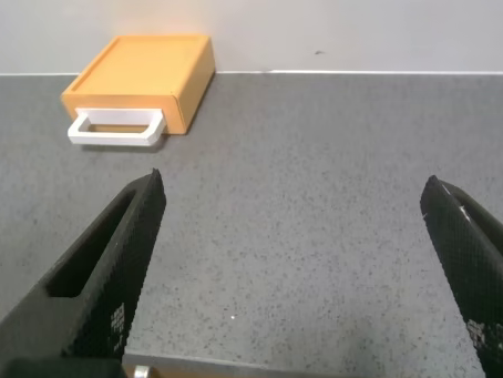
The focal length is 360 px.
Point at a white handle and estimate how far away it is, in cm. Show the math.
Location: (133, 116)
Endpoints: (70, 126), (163, 127)
Apparent size = √((163 − 70)² + (127 − 126)²) = 93 px
True size ≈ 15.3 cm
Distance = focal length × true size ÷ apparent size = 360 × 15.3 ÷ 93 = 59.2 cm
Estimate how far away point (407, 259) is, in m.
0.407
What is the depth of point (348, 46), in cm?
65.8
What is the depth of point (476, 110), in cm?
58.1
